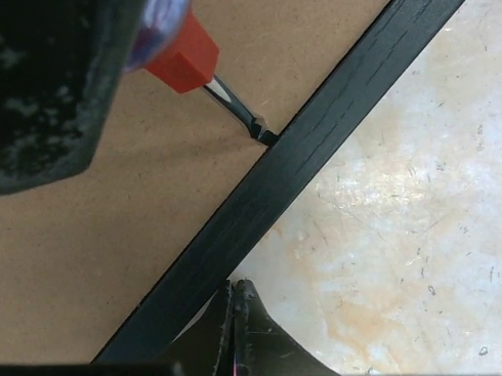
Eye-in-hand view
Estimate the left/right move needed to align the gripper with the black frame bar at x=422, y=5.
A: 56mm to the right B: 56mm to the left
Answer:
A
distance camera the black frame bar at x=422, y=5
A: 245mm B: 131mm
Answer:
B
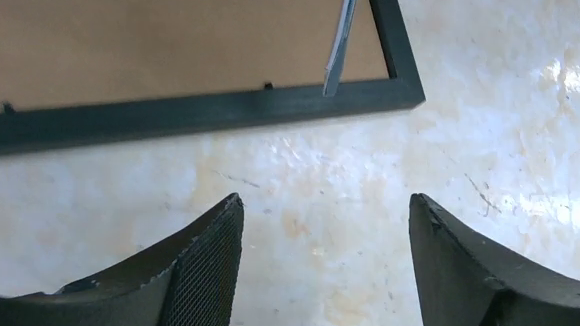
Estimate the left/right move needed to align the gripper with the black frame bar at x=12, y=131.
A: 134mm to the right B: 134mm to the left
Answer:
B
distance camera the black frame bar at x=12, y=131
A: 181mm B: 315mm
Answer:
A
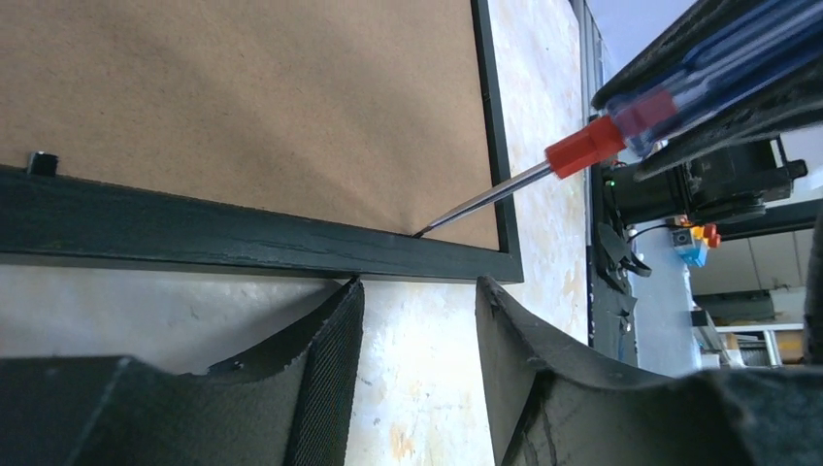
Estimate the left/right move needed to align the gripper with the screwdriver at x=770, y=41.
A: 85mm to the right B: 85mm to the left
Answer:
A
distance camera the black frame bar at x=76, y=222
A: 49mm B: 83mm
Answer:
B
